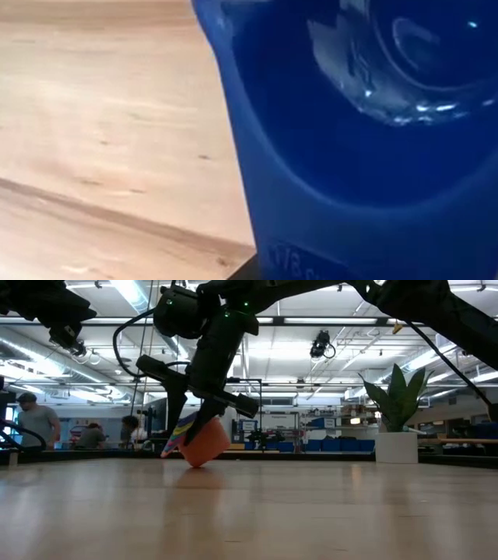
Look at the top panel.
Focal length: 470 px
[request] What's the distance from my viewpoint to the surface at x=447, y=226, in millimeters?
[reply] 56 millimeters
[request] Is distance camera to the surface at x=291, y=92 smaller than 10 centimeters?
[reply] yes
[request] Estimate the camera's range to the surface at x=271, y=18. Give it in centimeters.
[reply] 7.2 centimeters
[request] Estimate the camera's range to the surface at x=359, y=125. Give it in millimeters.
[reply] 69 millimeters
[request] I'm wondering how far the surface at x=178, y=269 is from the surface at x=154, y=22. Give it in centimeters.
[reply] 9.0 centimeters
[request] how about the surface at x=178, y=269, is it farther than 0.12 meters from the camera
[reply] yes
